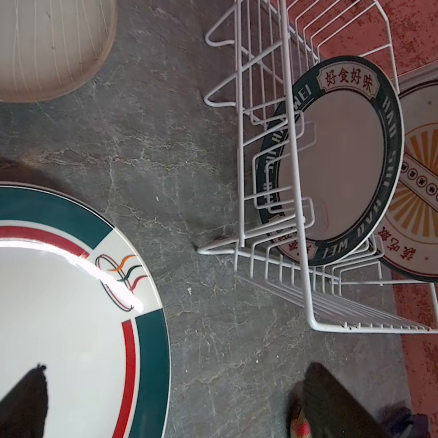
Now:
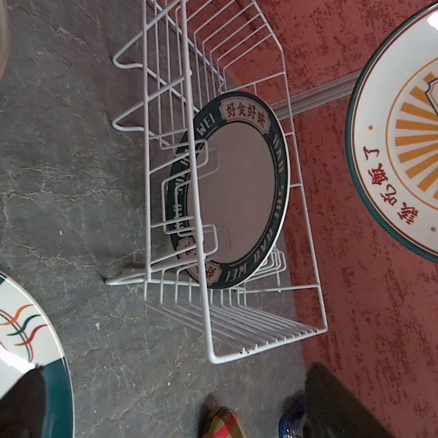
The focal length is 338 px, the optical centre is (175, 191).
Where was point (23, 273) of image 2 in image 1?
[125, 231]
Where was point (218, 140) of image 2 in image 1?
[314, 113]
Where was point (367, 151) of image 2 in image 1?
moved
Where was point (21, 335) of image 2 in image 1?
[125, 282]
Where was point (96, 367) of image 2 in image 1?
[187, 329]
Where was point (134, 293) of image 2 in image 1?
[224, 265]
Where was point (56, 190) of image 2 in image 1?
[154, 158]
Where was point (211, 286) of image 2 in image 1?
[306, 262]
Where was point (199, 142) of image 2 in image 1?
[296, 113]
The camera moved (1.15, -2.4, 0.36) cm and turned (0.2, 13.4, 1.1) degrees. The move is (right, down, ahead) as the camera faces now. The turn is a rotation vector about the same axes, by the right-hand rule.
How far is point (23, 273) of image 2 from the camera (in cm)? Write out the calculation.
Match in image 1: (125, 231)
Lens distortion: small, but non-square pixels can throw off triangulation
Depth: about 24.0 cm
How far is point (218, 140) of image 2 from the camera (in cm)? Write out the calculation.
Match in image 1: (314, 113)
Lens distortion: small, but non-square pixels can throw off triangulation
Depth: about 35.8 cm
